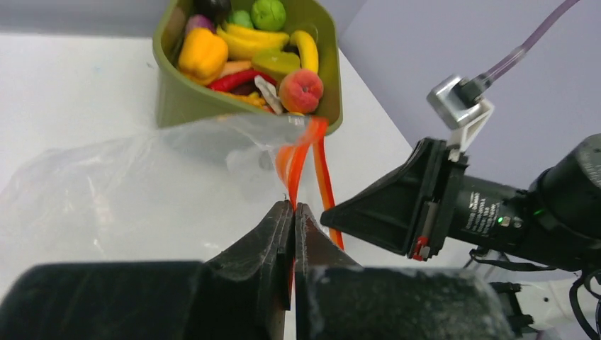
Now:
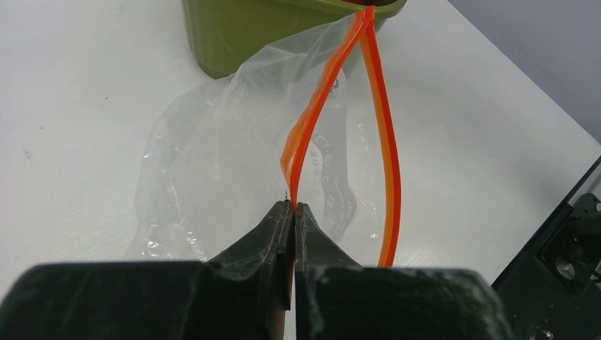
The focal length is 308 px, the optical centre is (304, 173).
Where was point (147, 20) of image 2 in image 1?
[116, 82]
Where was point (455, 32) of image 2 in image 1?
[381, 132]
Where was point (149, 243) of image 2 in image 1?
hidden
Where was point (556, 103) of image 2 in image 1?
hidden
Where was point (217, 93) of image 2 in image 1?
[170, 161]
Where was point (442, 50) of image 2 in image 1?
[369, 146]
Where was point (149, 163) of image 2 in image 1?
[93, 222]
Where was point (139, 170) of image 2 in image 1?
[82, 227]
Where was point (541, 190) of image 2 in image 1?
hidden
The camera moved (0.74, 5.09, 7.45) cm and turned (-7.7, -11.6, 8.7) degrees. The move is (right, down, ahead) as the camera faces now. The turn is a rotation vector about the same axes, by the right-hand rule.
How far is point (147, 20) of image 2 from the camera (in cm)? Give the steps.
Same point in image 1: (116, 82)
Lens distortion: small
With the camera's turn undone = (116, 82) rotated by (7.7, 11.6, -8.7) degrees = (174, 71)
Disparity in y = 71 - 20 = 51 px
Pixels from centre = 71 - 173 = -102 px
Depth = (focal length * move down - pixels from centre * move ahead) / disparity = (308 * 5.09 - (-102) * 7.45) / 51 = (1567.72 - (-759.9)) / 51 = 2327.62 / 51 = 45.6 cm
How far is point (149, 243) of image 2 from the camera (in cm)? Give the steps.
Same point in image 1: hidden, so can't triangulate
Depth ≈ 31.8 cm
